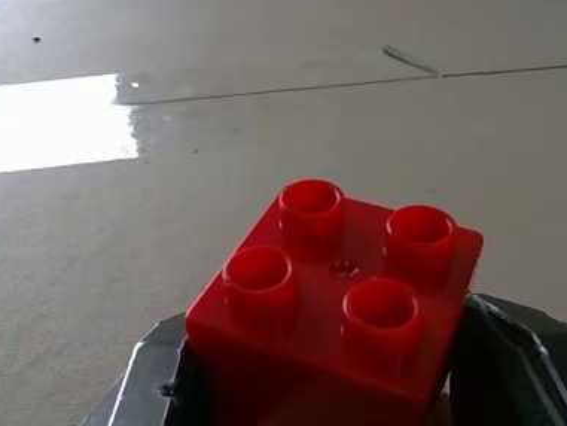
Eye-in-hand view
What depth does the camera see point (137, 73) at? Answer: Its depth is about 0.207 meters.
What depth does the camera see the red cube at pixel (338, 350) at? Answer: Its depth is about 0.073 meters.
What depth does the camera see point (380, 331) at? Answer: Its depth is about 0.068 meters.
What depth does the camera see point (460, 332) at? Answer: Its depth is about 0.088 meters.
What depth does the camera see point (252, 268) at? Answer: Its depth is about 0.081 meters.
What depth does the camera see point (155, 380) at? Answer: Its depth is about 0.072 meters.
